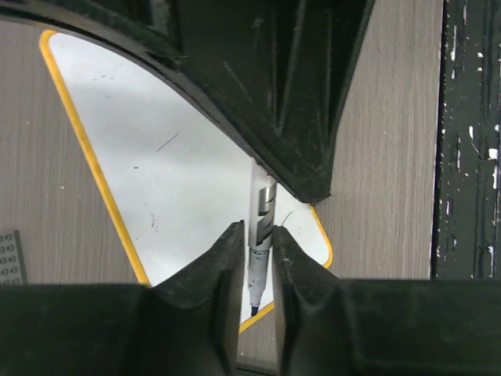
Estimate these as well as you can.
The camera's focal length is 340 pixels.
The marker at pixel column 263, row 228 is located 1.6 cm from the end effector's fingertips.
